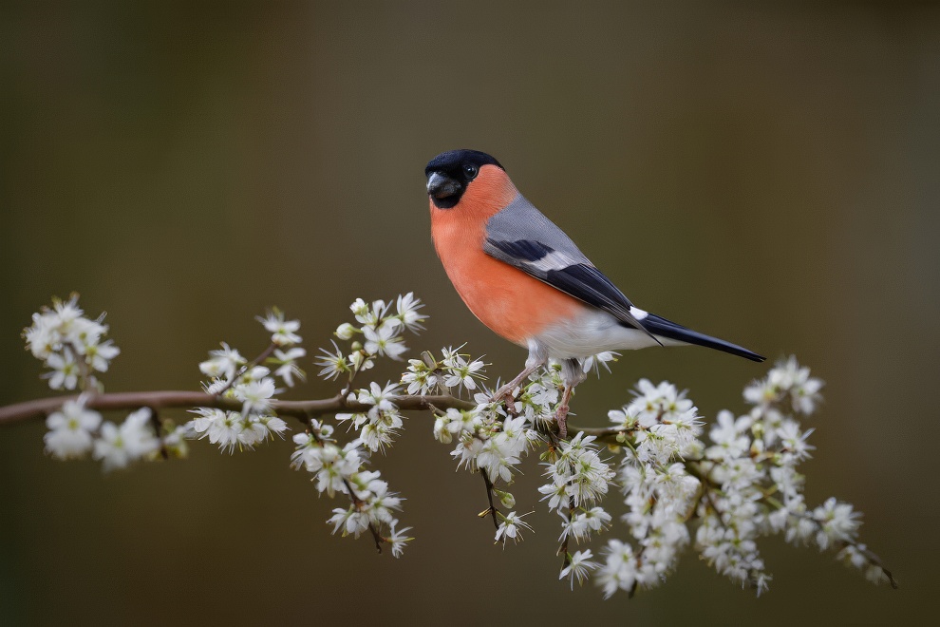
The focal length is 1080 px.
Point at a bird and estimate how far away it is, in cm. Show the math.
Location: (535, 277)
Edges: (424, 175), (763, 360)
Size in the image = sqrt((763 - 424)**2 + (360 - 175)**2) = 386 px
Real size ~ 14.2 cm
Depth = focal length * real size / size in the image = 1080 * 14.2 / 386 = 39.7 cm
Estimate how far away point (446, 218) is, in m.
0.415
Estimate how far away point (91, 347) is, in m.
0.290
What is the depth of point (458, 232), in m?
0.409
